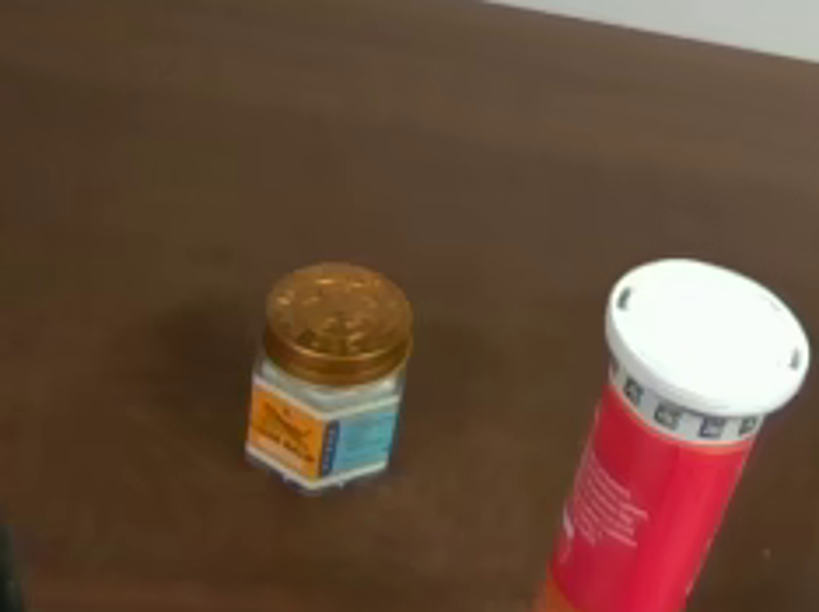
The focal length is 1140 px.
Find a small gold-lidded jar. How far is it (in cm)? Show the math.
Pixel: (337, 309)
Endpoints: (310, 487), (349, 266)
Apparent span = √((349 − 310)² + (487 − 266)²) = 224 px
Real span ≈ 6.1 cm
Distance = focal length × real span / apparent span = 1140 × 6.1 / 224 = 31.0 cm
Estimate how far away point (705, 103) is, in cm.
58.5
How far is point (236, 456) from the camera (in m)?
0.321
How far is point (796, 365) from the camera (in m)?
0.179
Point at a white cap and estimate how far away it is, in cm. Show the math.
Pixel: (701, 333)
Endpoints: (612, 292), (800, 385)
Apparent span = √((800 − 612)² + (385 − 292)²) = 210 px
Real span ≈ 3.3 cm
Distance = focal length × real span / apparent span = 1140 × 3.3 / 210 = 17.9 cm
